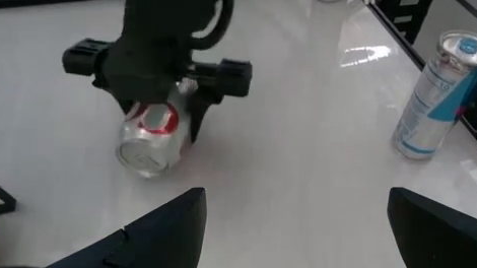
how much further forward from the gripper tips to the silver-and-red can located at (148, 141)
17.2 cm

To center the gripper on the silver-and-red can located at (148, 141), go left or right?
left

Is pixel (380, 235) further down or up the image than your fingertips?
down

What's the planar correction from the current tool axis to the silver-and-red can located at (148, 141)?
left by 11.4 cm / down by 3.8 cm

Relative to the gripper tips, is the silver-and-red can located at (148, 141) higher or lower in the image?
higher

